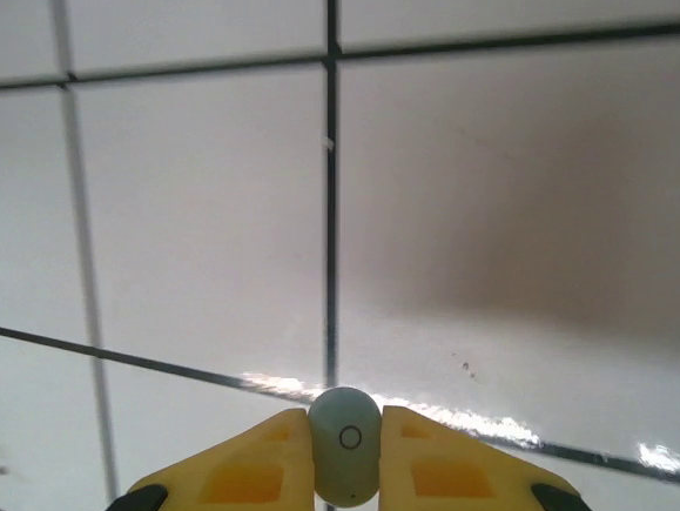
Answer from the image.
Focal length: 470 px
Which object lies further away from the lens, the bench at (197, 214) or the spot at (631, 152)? The bench at (197, 214)
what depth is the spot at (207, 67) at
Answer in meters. 0.14 m
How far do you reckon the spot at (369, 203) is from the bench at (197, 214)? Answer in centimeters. 6 cm
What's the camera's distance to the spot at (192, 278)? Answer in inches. 6 in
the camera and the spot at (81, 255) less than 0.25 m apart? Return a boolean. True
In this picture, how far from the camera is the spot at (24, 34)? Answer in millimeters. 163 mm
